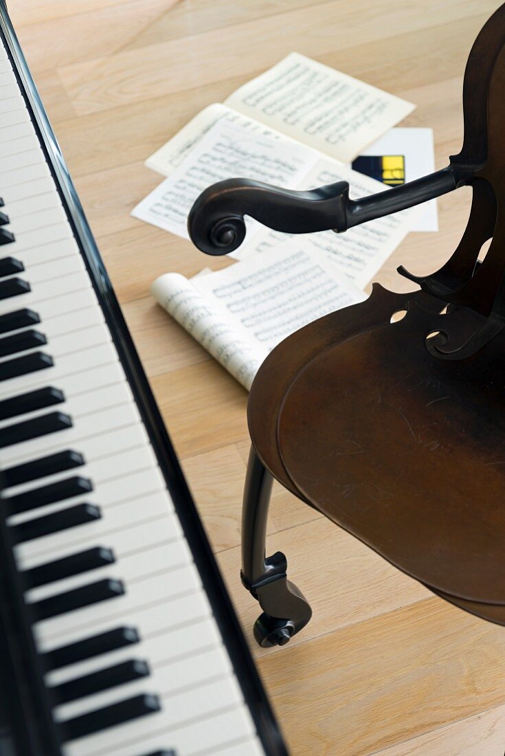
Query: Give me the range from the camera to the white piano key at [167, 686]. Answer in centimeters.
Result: 98.5
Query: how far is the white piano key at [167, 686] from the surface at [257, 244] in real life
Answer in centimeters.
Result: 123.4
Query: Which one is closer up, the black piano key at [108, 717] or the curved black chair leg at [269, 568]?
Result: black piano key
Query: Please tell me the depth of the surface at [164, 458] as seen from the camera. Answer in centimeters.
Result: 109.1
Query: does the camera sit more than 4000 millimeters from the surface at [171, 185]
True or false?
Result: false
